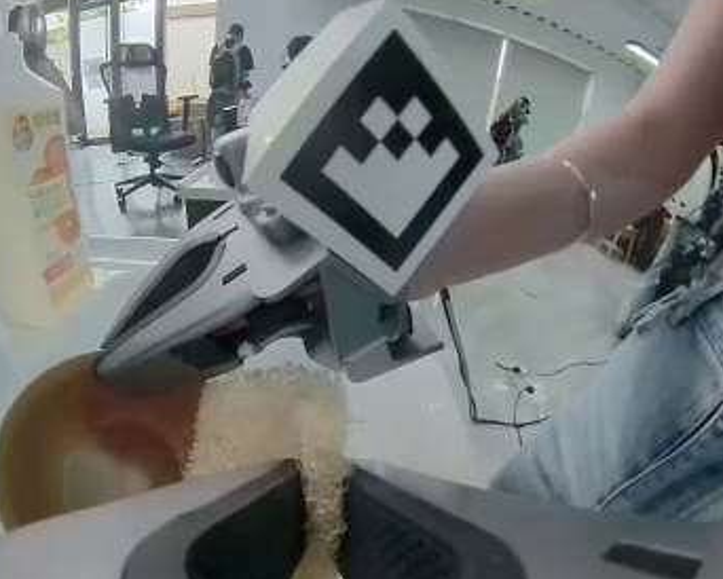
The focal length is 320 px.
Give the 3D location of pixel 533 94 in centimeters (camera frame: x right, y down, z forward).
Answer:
(254.1, -280.1, 404.1)

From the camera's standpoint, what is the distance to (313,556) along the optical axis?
9.0 cm

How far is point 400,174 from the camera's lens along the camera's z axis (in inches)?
3.60

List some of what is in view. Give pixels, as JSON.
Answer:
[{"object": "sponge", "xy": [277, 423]}]

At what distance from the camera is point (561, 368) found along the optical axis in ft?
5.891

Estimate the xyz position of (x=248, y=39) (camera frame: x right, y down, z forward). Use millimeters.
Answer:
(-1324, -3244, 3327)

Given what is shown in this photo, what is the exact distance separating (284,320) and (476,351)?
183.3 cm

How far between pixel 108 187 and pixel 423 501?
3133 mm

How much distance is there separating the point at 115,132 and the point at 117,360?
2.585m

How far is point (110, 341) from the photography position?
0.414 ft

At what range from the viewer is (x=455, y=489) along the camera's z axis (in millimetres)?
77

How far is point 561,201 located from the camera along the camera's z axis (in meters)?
0.182

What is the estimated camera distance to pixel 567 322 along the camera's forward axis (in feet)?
7.205

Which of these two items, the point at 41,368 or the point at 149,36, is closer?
the point at 41,368

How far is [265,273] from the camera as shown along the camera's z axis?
4.02 inches

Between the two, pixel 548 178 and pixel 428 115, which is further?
pixel 548 178

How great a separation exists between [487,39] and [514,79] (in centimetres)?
66.7

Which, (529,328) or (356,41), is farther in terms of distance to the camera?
(529,328)
